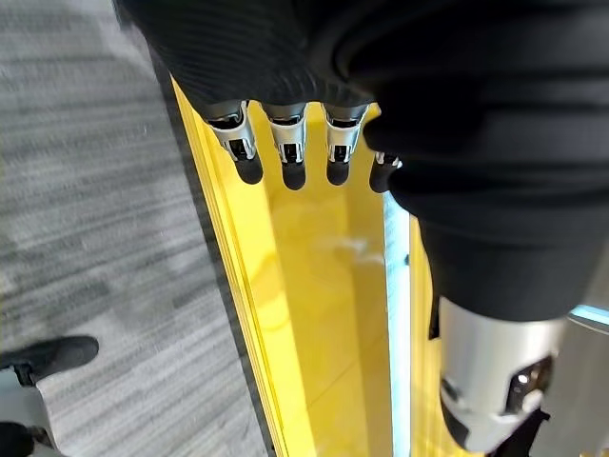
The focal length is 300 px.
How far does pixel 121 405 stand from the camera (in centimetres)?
59.8

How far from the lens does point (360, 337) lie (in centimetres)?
79.0

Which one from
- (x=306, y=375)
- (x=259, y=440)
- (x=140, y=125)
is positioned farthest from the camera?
(x=259, y=440)

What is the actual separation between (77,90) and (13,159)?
14.6cm

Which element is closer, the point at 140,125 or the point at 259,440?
the point at 140,125

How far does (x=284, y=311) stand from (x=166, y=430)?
406 mm

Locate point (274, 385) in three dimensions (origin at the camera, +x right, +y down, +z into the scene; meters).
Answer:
(-0.073, 0.278, 0.595)

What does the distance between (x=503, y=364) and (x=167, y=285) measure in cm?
65.4

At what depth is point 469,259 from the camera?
2.39 inches

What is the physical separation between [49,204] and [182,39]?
22.79 inches

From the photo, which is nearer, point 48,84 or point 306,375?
point 48,84

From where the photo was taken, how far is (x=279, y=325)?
1.876 ft

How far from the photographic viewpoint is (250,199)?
19.10 inches

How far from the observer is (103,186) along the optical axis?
52.9 centimetres

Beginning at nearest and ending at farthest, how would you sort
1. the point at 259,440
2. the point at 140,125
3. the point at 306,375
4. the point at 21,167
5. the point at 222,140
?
the point at 222,140 → the point at 21,167 → the point at 140,125 → the point at 306,375 → the point at 259,440

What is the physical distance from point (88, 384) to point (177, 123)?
52.3 centimetres

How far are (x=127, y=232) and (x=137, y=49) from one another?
32.8 cm

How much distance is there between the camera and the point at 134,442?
62.6 cm

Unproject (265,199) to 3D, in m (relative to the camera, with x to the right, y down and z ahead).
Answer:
(-0.078, -0.078, 0.502)

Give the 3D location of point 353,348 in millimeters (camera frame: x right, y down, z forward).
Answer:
(110, 269, 775)

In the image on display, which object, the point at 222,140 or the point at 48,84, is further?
the point at 48,84

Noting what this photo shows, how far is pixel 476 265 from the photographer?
2.38 inches

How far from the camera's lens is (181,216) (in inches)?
24.31
